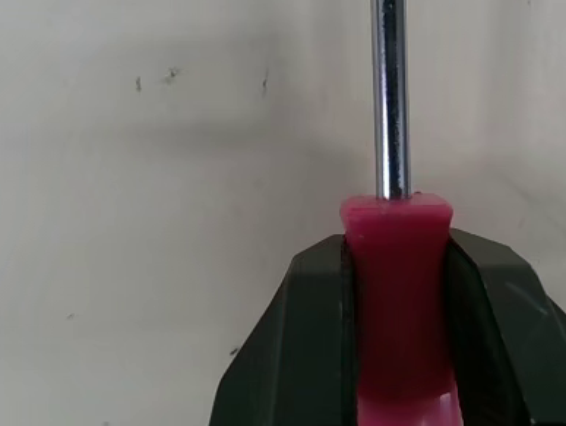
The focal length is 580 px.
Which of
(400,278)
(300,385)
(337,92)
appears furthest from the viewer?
(337,92)

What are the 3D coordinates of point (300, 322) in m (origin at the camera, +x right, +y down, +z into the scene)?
(0.002, 0.013, 0.071)

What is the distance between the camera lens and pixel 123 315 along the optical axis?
0.380 feet

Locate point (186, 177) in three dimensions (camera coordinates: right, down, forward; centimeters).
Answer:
(-1.8, -0.7, 11.5)

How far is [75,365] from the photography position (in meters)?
0.116

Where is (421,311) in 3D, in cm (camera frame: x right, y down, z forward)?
(2.2, 1.5, 8.7)

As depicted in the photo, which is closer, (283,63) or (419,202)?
(419,202)

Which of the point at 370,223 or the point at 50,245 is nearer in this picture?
the point at 370,223

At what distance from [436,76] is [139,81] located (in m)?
0.058

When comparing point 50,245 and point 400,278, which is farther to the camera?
point 50,245

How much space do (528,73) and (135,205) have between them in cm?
8.3

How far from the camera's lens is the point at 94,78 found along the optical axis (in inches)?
4.52

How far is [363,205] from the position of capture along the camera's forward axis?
0.091 meters

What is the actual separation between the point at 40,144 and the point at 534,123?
0.322 feet

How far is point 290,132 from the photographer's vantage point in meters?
0.113

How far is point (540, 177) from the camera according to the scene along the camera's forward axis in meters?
0.113

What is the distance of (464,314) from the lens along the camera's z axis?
0.255 feet

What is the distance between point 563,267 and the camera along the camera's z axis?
11.3cm

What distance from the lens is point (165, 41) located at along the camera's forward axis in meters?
0.114

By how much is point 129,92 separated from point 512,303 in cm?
8.2

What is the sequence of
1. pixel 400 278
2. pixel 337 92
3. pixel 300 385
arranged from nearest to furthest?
pixel 300 385 < pixel 400 278 < pixel 337 92
